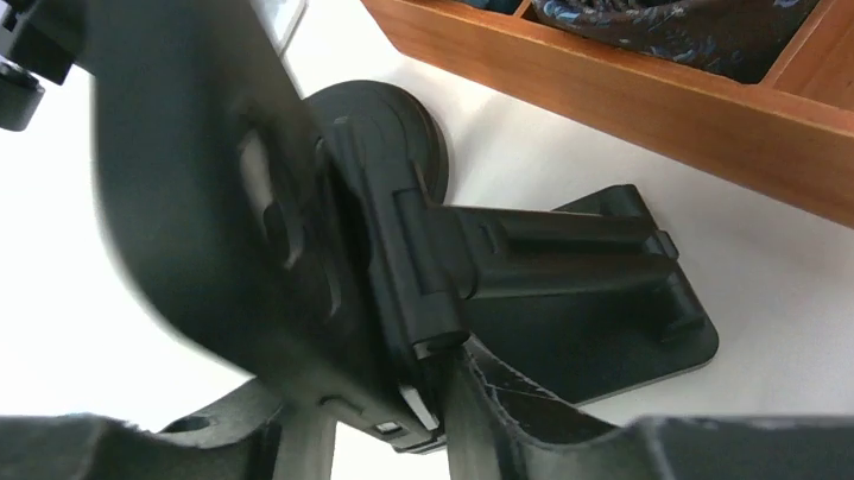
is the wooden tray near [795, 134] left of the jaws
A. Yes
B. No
B. No
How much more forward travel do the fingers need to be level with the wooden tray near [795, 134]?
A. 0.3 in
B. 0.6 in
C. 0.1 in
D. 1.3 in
D. 1.3 in
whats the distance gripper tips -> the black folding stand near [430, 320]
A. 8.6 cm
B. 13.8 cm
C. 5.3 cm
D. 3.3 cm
C. 5.3 cm
